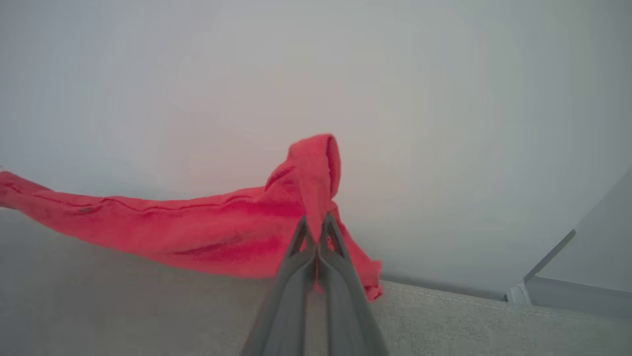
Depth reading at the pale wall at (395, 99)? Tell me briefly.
Somewhere near 23cm.

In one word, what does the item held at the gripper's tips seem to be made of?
Fabric

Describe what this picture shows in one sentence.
A grey gripper is pinching a piece of red cloth above a grey surface, with a pale wall behind it.

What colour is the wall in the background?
The wall is a pale greyish white.

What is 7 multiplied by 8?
7 multiplied by 8 is 56.

